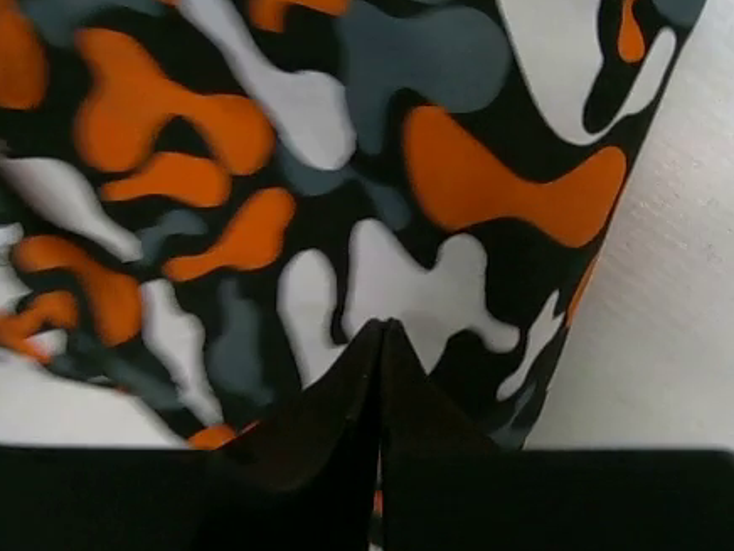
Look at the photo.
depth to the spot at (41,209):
222 millimetres
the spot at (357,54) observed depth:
158 millimetres
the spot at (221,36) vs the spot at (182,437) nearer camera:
The spot at (221,36)
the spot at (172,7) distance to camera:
174 millimetres
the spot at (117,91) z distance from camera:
194 millimetres
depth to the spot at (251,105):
178 millimetres
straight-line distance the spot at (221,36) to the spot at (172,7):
16 millimetres
